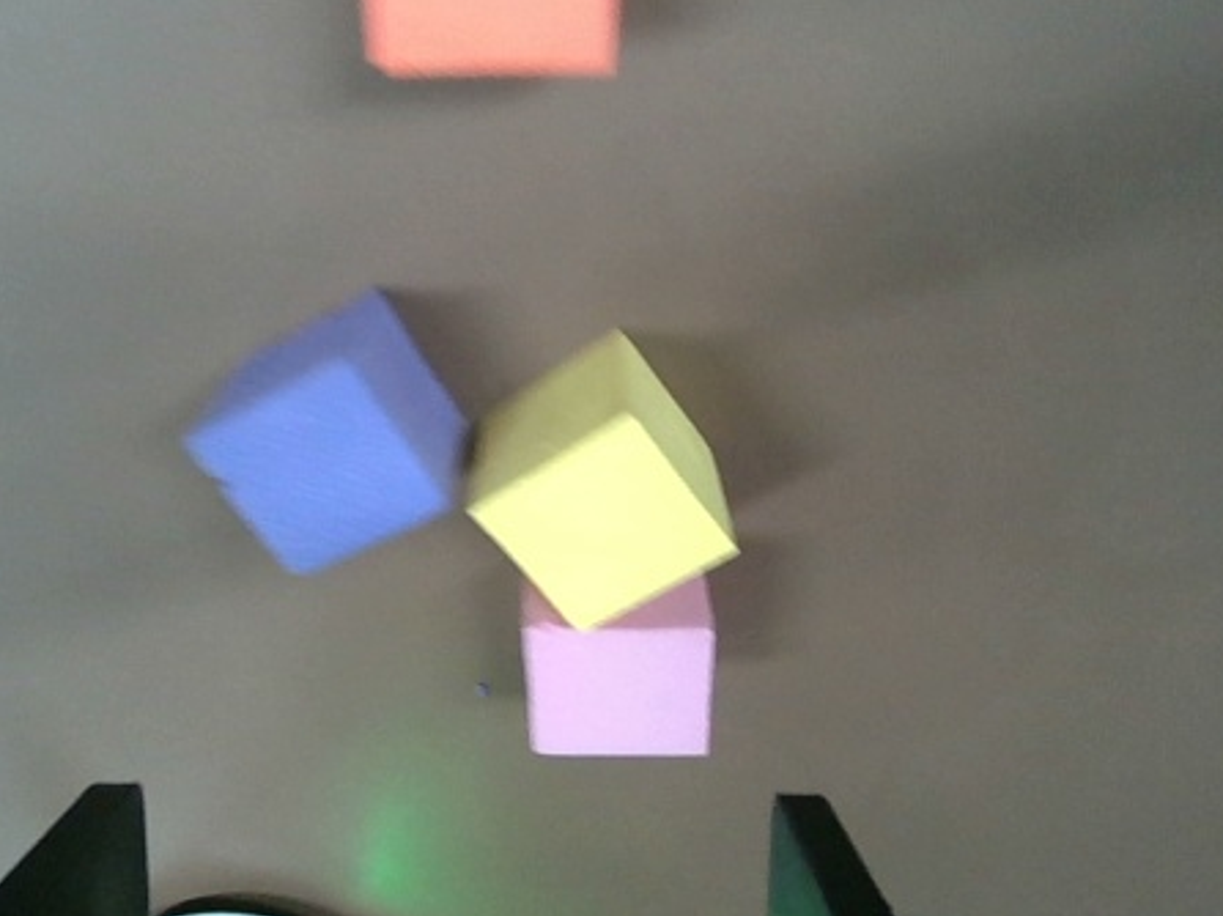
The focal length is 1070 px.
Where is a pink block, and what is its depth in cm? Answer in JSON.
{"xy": [621, 665], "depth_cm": 36.1}
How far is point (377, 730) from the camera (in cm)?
46.6
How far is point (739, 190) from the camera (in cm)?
34.2
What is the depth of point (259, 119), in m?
0.34
